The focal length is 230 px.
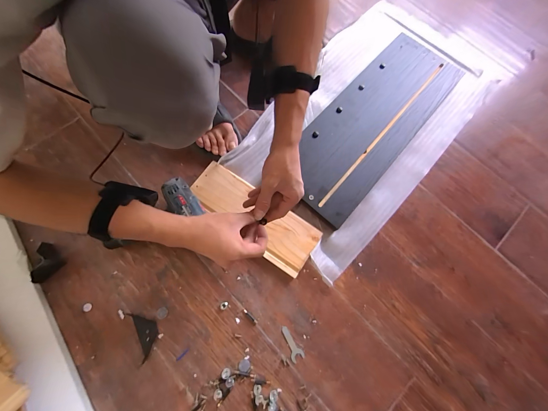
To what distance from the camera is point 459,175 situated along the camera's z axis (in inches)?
22.21

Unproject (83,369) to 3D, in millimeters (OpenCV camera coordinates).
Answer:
(-345, 297, 419)

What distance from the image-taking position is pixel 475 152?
0.585 m

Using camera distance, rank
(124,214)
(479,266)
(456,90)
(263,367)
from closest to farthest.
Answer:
(124,214)
(263,367)
(479,266)
(456,90)

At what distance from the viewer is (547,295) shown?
488 millimetres

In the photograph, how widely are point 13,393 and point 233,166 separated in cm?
50.7

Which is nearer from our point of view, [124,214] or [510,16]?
[124,214]

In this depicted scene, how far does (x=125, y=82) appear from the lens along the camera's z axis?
0.173 metres

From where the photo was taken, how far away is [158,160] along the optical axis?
54.5 cm

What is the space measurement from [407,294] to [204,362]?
0.425 meters

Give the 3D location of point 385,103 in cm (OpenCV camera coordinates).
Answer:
(27.5, -25.2, 57.3)

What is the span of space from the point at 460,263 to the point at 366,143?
33.1 centimetres

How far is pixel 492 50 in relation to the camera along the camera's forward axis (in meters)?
0.667

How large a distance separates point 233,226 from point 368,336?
0.353m

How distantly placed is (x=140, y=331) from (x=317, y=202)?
1.420ft

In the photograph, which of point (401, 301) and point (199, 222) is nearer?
point (199, 222)

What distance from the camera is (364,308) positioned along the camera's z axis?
0.474 meters

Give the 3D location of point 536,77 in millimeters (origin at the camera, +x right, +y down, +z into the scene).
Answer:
(789, -385, 695)

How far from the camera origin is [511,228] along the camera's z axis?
0.528m

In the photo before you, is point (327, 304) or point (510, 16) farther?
point (510, 16)

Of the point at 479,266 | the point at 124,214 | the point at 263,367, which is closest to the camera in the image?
the point at 124,214

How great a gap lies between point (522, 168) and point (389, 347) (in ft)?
1.780

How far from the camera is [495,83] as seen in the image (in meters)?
0.629
